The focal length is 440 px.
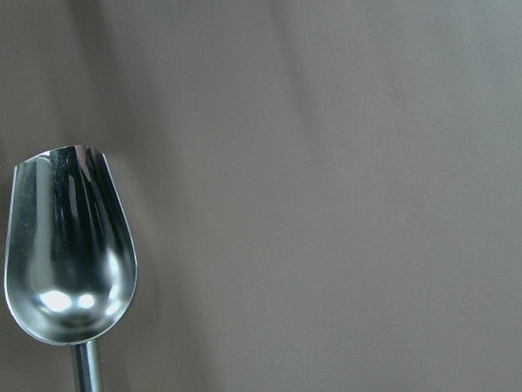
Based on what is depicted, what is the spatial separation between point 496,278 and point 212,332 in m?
0.24

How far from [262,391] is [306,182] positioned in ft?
0.58

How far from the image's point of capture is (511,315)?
0.37 meters

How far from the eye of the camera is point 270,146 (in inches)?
14.21

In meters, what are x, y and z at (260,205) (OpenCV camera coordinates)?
(0.000, 0.007, 0.364)

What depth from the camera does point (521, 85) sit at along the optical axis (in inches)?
14.14

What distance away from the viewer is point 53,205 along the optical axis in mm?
341

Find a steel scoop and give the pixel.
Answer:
[66,249]

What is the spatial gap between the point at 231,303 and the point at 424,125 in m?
0.22

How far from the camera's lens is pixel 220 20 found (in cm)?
35.5

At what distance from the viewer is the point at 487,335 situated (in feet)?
1.21

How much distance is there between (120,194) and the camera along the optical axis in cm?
36.2

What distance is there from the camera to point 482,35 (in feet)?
1.17

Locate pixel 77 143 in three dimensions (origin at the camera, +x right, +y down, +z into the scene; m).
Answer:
(-0.149, -0.043, 0.360)

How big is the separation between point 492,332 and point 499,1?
27.1 centimetres
